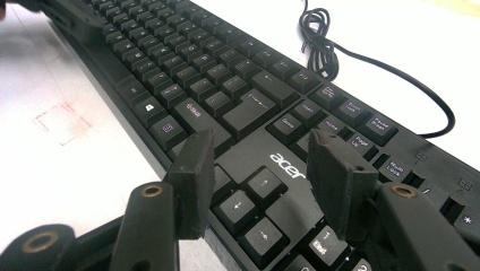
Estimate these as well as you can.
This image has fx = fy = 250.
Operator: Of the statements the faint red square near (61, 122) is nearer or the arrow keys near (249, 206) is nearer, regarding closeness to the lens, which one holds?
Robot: the arrow keys is nearer
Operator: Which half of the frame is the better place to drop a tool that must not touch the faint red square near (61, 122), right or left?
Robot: right
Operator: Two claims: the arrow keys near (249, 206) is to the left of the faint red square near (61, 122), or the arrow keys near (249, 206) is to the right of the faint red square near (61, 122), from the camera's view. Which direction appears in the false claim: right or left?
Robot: left
